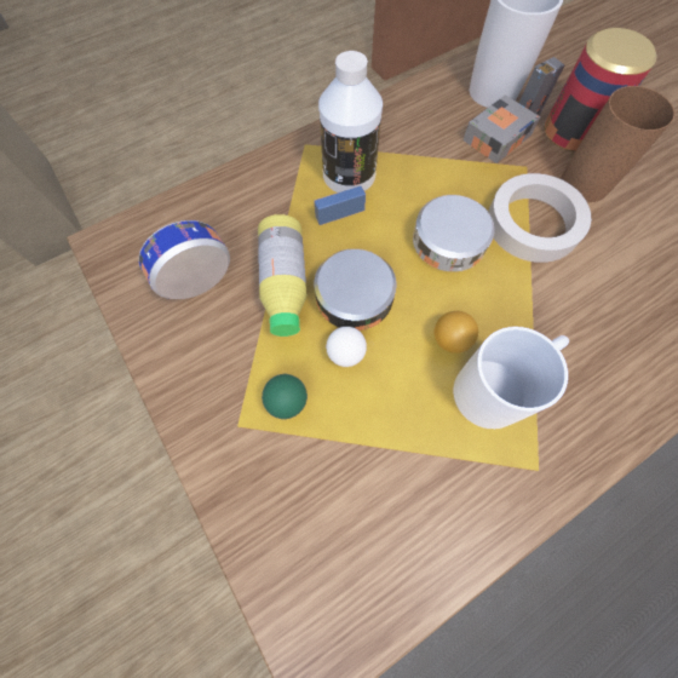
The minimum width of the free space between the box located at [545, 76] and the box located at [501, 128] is 0.007 m.
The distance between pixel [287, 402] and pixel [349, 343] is 0.080 m.
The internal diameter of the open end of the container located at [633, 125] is 0.062 m.
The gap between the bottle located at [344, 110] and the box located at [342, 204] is 0.014 m.
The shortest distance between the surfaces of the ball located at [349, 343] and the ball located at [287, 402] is 0.037 m.
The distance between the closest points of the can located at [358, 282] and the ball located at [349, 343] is 0.005 m.
